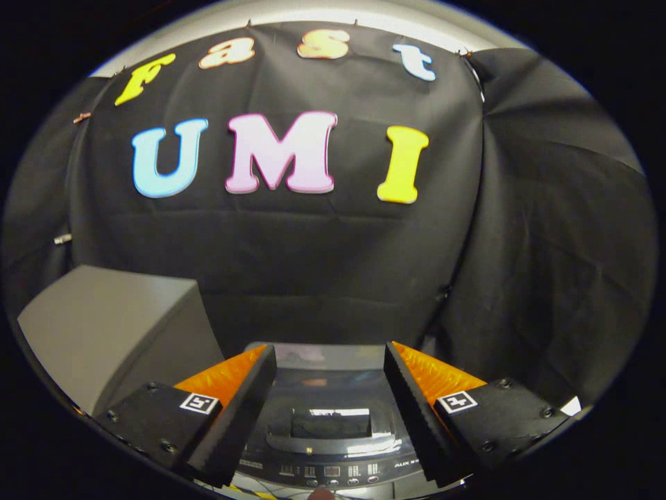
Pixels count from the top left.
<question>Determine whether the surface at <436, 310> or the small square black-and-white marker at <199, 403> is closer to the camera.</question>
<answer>The small square black-and-white marker at <199, 403></answer>
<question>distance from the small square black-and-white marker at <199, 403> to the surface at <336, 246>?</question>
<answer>Roughly 73.1 centimeters</answer>
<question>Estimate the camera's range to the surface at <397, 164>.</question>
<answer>Roughly 69.4 centimeters</answer>
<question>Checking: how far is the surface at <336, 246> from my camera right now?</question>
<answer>Roughly 78.0 centimeters</answer>
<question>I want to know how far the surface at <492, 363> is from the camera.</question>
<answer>Roughly 60.4 centimeters</answer>
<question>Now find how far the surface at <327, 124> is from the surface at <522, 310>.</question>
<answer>Roughly 95.3 centimeters</answer>
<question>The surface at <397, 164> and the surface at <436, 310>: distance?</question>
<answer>Roughly 72.3 centimeters</answer>
